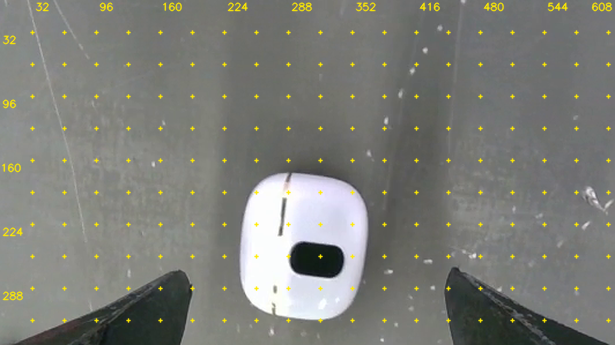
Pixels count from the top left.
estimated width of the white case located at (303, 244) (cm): 4
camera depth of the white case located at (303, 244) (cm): 16
